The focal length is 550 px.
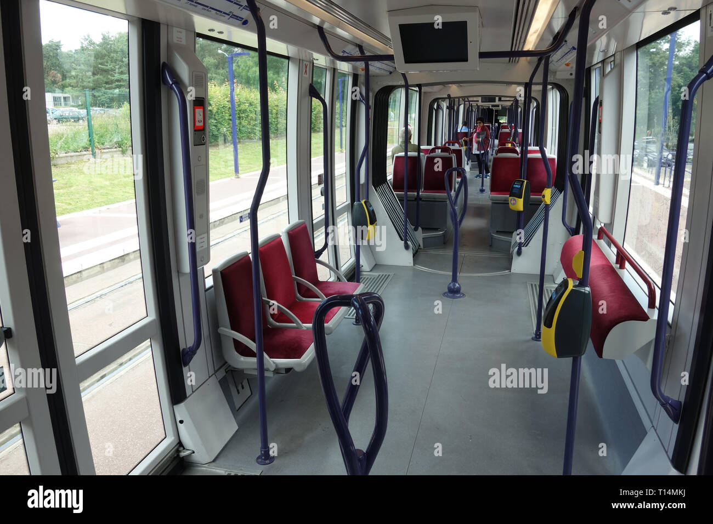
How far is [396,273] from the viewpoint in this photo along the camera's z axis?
23.1 ft

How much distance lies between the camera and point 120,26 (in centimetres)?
275

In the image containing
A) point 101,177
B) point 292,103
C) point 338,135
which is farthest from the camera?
point 338,135

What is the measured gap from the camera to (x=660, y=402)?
254 cm

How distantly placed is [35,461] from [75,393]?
0.30 metres

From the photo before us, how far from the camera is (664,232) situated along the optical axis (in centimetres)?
390

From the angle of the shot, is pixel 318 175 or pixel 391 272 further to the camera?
pixel 391 272

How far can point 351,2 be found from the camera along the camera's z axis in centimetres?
279

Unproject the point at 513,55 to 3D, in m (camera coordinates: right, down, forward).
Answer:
(0.92, -1.22, 3.27)

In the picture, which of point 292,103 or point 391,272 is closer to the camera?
point 292,103

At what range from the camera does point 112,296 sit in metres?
2.91

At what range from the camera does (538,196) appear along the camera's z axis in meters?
8.05

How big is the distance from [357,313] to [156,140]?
197 cm

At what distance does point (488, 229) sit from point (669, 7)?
6.50 meters

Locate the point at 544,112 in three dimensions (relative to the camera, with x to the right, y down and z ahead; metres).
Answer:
(1.76, -1.40, 5.20)

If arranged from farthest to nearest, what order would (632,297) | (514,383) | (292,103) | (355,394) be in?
(292,103), (514,383), (632,297), (355,394)

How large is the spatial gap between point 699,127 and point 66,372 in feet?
10.1

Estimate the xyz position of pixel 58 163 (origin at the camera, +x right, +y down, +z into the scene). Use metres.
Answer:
(-1.31, -0.44, 2.45)

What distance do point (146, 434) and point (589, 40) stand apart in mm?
4064

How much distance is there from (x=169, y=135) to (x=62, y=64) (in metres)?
0.68

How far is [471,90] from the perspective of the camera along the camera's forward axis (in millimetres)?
9906

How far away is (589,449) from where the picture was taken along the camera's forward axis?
10.9ft

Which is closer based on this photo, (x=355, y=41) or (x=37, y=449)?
(x=37, y=449)
